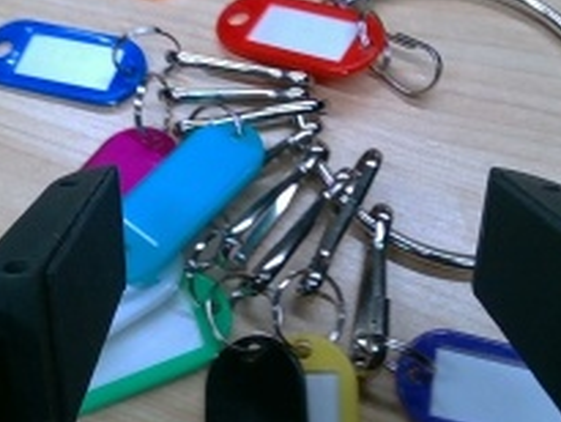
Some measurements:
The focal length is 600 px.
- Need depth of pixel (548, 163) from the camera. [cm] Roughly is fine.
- 15 cm.
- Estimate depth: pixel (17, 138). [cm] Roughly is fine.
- 15 cm.
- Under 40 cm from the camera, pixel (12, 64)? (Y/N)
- Y.
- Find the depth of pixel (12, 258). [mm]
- 69 mm.
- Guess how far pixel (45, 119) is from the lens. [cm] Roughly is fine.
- 15 cm.
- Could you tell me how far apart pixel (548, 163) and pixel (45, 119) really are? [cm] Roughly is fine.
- 13 cm.
